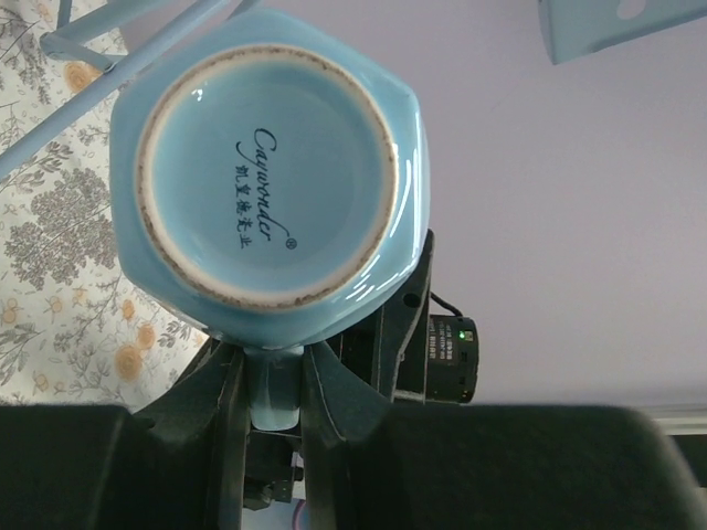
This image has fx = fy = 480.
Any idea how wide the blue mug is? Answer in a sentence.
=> Width-wise, the blue mug comes in at 2.5 inches.
